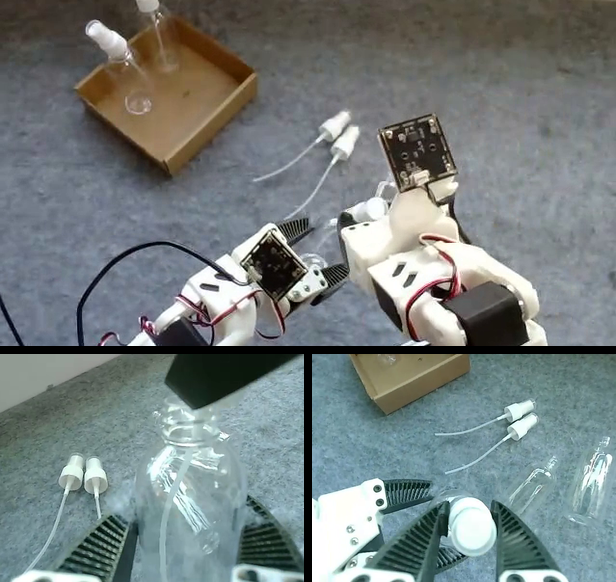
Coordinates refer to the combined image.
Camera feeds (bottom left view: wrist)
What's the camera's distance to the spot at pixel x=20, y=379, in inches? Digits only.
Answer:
16.5
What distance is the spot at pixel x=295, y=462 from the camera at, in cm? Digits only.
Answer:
25.4
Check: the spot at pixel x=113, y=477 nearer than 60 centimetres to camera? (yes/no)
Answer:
Yes.
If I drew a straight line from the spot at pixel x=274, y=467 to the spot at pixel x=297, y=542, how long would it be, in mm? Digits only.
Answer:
80
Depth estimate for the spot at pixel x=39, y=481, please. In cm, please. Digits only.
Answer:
29.0
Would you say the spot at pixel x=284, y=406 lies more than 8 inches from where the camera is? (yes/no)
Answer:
Yes.
